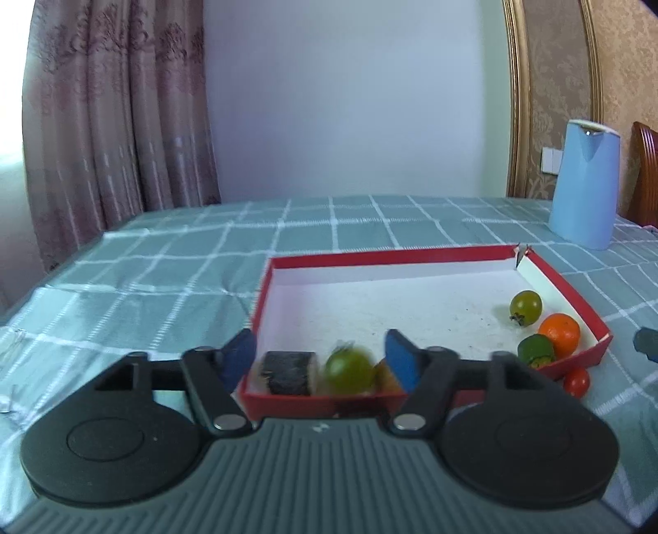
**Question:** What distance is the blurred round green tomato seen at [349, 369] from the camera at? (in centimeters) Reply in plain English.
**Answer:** 18.6 cm or so.

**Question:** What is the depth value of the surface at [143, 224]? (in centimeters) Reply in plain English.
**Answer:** I'd estimate 57.7 cm.

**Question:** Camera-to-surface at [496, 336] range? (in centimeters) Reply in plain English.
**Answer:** It's 23.7 cm away.

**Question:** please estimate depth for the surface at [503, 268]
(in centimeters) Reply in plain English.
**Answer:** Close to 33.3 cm.

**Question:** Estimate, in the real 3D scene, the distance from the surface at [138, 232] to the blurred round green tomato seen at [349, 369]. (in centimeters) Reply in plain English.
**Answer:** 51.0 cm or so.

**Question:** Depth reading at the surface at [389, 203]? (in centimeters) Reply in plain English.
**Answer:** 60.6 cm, roughly.

